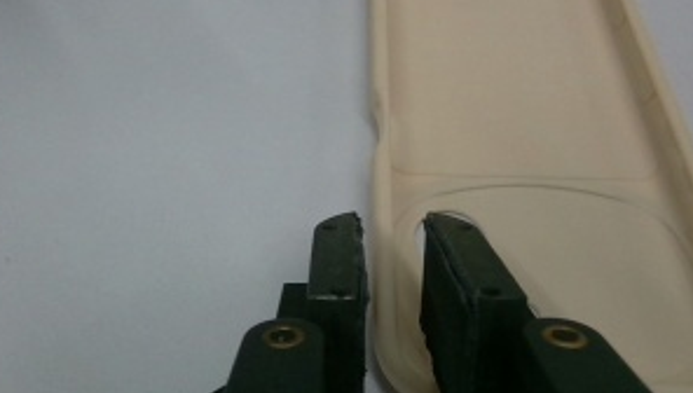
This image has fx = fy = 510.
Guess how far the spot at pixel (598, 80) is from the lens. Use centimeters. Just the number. 15.4
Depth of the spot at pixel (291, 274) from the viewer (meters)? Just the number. 0.120
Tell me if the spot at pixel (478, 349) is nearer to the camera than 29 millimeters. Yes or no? No
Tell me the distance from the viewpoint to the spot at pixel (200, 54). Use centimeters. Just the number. 15.8
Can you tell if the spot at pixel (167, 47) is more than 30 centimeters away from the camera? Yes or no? No
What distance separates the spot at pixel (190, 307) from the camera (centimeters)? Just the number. 11.5
